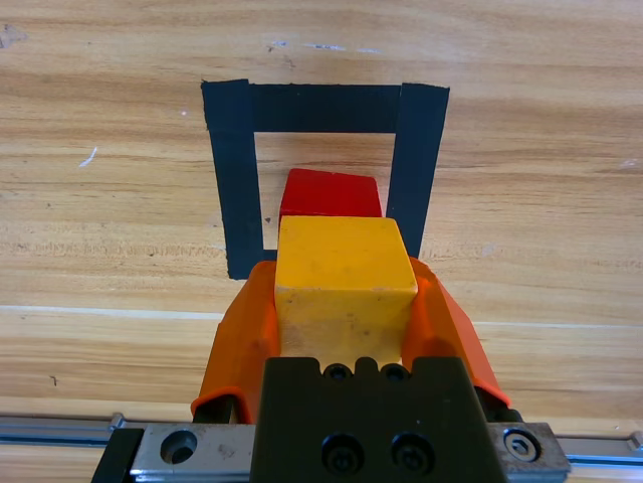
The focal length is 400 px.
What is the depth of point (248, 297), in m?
0.12
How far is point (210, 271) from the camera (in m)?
0.22
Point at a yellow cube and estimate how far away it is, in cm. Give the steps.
Location: (345, 284)
Edges: (275, 292), (416, 292)
Size in pixels = 416 − 275 = 141 px
Real size ≈ 4.0 cm
Depth = focal length × real size / size in pixels = 400 × 4.0 / 141 = 11.3 cm
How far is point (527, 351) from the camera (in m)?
0.25
